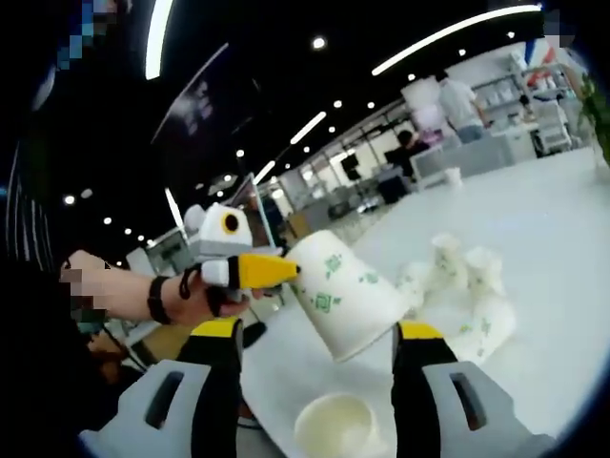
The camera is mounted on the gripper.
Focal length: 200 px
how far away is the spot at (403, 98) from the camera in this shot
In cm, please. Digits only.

408.0

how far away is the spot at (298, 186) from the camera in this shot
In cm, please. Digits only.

550.5

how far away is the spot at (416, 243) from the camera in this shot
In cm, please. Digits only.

54.0

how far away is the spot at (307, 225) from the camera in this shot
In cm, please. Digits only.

528.1

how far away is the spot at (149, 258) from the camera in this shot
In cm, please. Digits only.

437.8

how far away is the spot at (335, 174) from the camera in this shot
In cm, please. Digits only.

536.7

